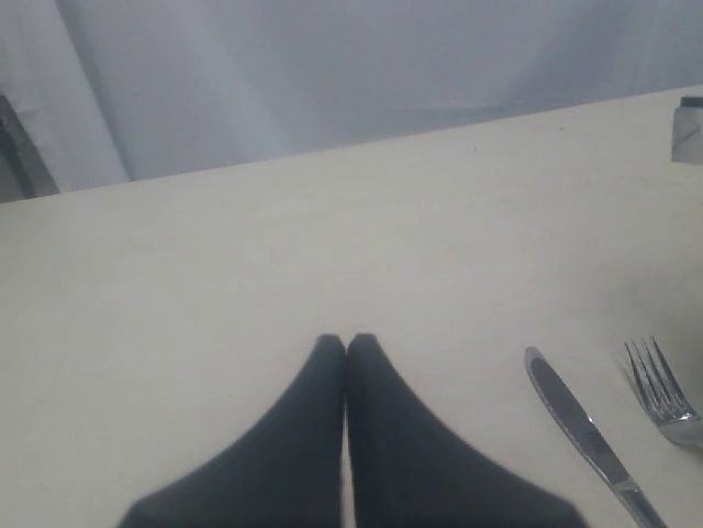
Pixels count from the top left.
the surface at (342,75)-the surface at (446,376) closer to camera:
The surface at (446,376).
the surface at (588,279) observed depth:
41.3 cm.
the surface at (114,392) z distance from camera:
37.6 cm.
